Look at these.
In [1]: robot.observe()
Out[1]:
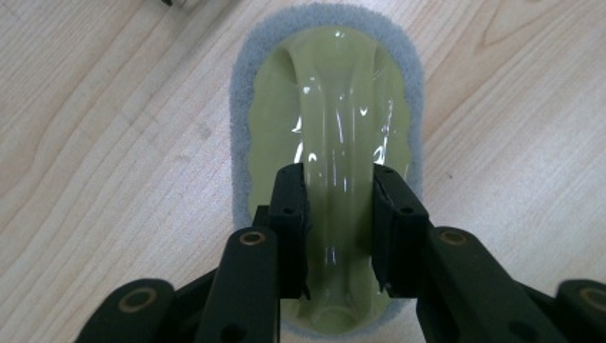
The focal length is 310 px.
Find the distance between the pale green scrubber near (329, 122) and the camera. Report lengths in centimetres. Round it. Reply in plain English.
9cm, roughly.

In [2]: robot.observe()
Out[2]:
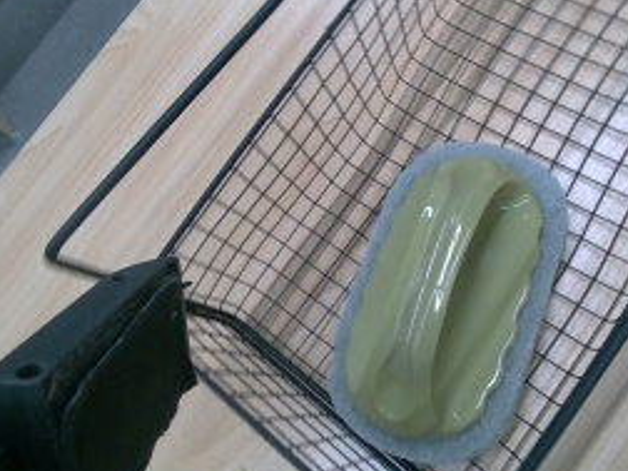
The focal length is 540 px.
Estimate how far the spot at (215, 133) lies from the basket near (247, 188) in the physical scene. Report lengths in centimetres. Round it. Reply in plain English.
approx 5cm

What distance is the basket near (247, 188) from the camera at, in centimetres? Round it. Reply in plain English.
That's 29cm.

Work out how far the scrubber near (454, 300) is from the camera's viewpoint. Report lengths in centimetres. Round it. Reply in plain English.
Roughly 20cm from the viewpoint.

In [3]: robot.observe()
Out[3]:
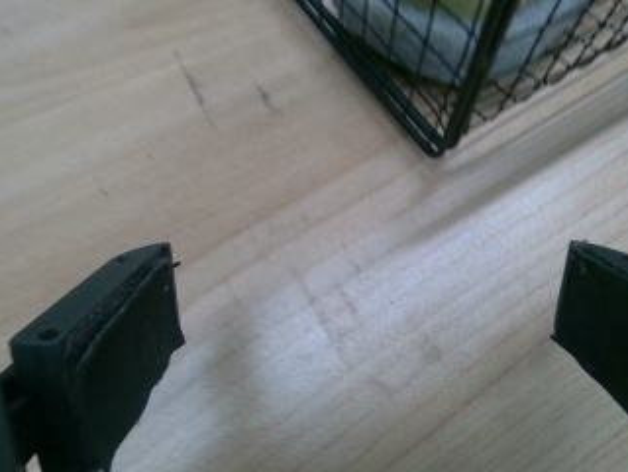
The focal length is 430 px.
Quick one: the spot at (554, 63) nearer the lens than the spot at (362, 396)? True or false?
false

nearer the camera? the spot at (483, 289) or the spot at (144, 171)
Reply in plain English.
The nearer one is the spot at (483, 289).

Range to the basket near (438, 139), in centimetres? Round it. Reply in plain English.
13cm from the camera.

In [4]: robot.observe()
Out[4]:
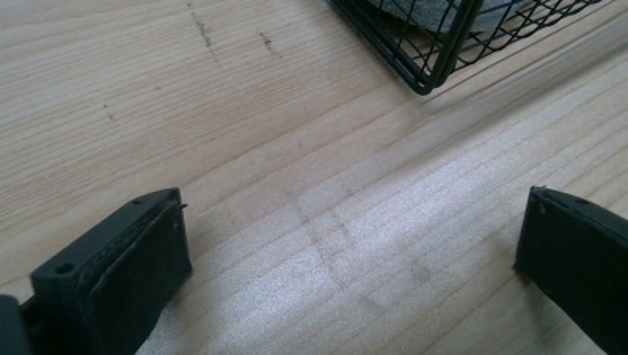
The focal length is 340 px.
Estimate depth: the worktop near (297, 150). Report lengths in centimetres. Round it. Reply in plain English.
About 11cm.

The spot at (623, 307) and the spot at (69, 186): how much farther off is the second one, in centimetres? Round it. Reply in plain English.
Just about 5cm.

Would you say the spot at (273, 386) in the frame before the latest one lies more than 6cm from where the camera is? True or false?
true

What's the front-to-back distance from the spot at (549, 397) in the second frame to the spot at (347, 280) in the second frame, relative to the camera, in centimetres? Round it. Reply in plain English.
It's 5cm deeper.

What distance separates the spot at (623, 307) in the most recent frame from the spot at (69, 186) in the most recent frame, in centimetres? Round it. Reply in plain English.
Approximately 14cm.

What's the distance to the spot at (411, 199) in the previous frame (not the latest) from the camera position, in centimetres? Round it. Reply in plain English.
That's 13cm.

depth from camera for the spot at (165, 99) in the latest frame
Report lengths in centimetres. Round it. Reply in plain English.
It's 12cm away.

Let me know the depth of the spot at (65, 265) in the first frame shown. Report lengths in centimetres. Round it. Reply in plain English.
That's 15cm.

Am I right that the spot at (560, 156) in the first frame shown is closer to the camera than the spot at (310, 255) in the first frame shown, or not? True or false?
false

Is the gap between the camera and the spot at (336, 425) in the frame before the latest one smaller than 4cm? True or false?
false

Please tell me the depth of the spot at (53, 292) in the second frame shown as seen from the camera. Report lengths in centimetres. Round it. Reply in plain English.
Approximately 33cm.

